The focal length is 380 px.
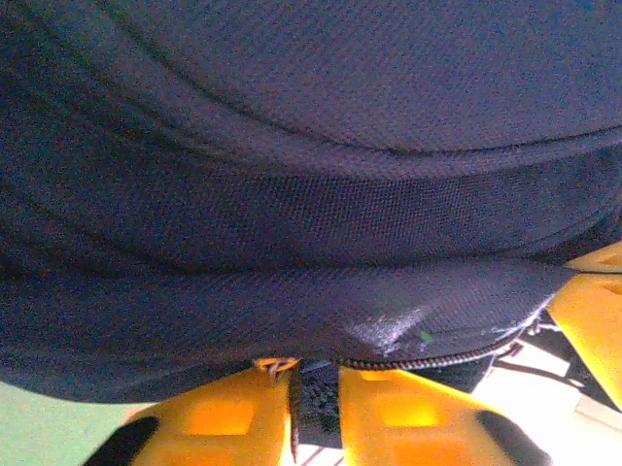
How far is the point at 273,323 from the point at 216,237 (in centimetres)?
1.9

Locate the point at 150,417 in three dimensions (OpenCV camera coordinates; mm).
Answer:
(-27, 31, 64)

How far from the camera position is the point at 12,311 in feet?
0.204

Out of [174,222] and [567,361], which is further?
[567,361]

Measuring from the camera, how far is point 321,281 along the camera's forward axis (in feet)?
0.234

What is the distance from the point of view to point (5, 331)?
6.1 centimetres

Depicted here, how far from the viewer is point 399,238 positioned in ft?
0.252

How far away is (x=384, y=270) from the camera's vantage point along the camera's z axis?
0.076m

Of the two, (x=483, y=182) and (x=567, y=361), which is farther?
(x=567, y=361)

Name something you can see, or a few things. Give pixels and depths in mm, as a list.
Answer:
- bag (311,146): 62 mm

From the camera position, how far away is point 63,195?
0.064m

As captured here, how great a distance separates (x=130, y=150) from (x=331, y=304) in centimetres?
4.4

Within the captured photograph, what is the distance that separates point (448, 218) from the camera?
0.263 feet

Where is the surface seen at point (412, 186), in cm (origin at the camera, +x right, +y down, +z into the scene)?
(2.0, -0.9, 7.5)

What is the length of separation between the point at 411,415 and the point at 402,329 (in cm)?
1.6

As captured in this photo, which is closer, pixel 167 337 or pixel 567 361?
pixel 167 337

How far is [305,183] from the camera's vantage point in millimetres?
71
